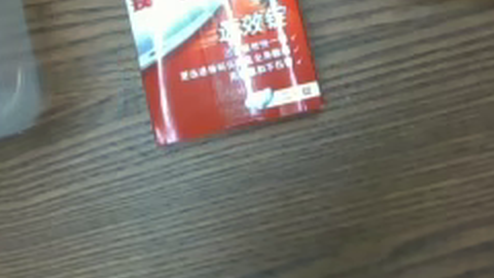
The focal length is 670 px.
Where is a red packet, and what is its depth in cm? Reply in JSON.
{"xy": [227, 66], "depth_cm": 27.4}
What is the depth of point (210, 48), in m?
0.28
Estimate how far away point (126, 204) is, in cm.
30.7
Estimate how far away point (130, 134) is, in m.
0.31
